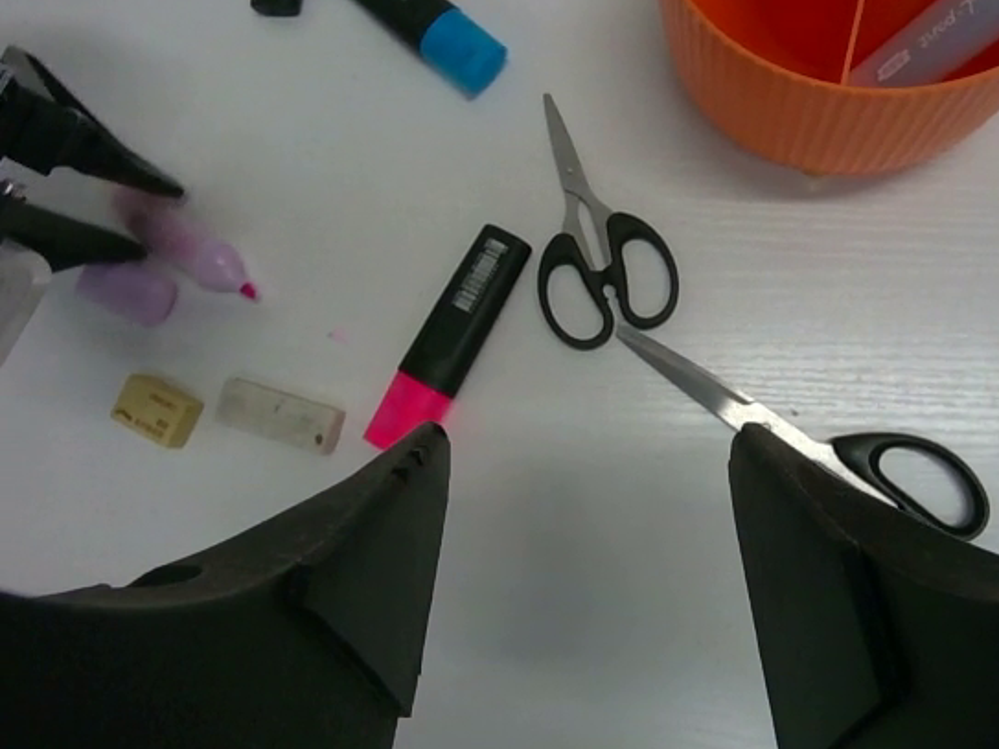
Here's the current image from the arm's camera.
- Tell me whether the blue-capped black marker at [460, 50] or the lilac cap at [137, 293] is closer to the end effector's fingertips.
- the blue-capped black marker
